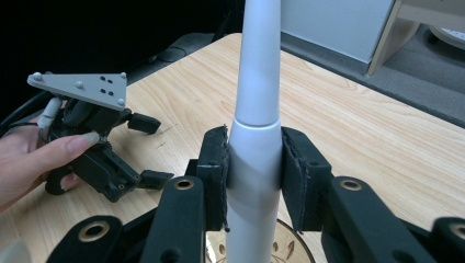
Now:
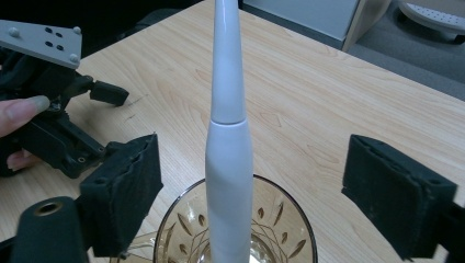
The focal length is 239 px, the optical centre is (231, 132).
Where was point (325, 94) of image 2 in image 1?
[343, 128]
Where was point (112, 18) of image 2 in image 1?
[146, 42]
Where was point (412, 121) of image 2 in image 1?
[432, 158]
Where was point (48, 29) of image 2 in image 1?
[102, 77]
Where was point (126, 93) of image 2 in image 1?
[158, 123]
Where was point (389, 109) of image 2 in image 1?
[408, 145]
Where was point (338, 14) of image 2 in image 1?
[363, 38]
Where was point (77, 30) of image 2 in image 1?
[123, 75]
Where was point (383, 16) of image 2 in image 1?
[412, 38]
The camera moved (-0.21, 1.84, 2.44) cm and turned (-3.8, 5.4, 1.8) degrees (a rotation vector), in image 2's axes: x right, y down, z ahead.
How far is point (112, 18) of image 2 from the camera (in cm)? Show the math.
In image 1: (146, 42)
Lens distortion: small
With the camera's turn undone = (146, 42) rotated by (3.8, -5.4, -1.8) degrees = (114, 23)
Disparity in y = 23 - 18 = 5 px, too small to triangulate
Depth ~ 124.9 cm
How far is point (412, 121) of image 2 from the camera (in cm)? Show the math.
In image 1: (432, 158)
Lens distortion: small
With the camera's turn undone = (432, 158) rotated by (3.8, -5.4, -1.8) degrees = (396, 135)
Disparity in x = 396 - 412 = -16 px
Pixels from centre = 396 - 231 = 165 px
Depth = (focal length * move right - pixels from centre * move ahead) / disparity = (239 * (-0.21) - 165 * 2.44) / (-16) = (-50.19 - 402.6) / (-16) = -452.79 / (-16) = 28.3 cm
